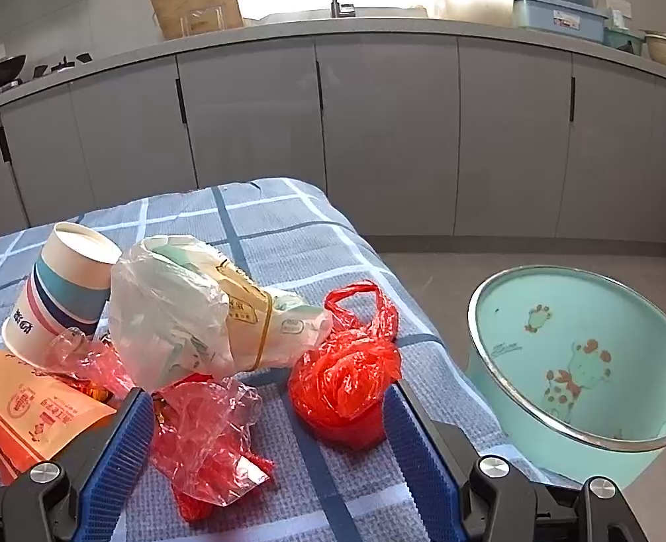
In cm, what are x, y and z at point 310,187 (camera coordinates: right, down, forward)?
(-3.1, -12.1, 58.7)

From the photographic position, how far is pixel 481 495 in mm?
71

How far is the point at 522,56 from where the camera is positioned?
102.9cm

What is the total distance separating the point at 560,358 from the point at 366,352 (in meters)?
0.302

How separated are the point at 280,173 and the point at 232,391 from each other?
1167mm

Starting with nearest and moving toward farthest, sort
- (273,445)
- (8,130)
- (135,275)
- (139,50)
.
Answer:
(135,275), (273,445), (139,50), (8,130)

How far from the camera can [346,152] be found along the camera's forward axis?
1218mm

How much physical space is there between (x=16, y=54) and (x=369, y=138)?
6.222 feet

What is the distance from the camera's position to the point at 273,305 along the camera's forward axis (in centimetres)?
21.3

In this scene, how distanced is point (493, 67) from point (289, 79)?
2.028 feet

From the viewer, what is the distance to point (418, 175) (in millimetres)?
1248

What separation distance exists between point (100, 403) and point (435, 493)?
168 millimetres

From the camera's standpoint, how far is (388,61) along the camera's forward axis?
1.073m

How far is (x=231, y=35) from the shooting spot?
40.45 inches

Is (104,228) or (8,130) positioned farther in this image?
(8,130)

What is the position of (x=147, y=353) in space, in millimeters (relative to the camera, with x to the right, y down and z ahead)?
(-68, 31, 139)

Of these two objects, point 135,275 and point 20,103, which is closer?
point 135,275

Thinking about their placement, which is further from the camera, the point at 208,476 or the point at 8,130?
the point at 8,130

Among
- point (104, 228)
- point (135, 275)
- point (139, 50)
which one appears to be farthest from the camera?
point (139, 50)

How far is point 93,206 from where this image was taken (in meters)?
1.313

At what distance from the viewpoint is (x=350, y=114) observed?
3.795 feet

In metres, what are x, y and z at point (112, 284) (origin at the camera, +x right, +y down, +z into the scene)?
(-0.082, 0.005, 0.137)

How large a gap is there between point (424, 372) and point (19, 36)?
2381 mm
